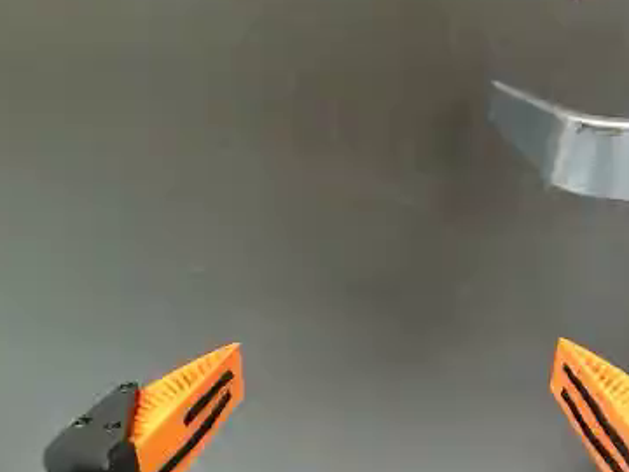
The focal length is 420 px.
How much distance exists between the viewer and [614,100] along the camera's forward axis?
0.17 metres

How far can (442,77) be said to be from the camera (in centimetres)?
18.0

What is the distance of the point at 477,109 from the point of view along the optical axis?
18.2 cm

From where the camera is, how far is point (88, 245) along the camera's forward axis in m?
0.29

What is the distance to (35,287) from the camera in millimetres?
322

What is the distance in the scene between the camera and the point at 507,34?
16.5 centimetres

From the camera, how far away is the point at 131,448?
0.404 ft

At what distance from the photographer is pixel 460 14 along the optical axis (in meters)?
0.17
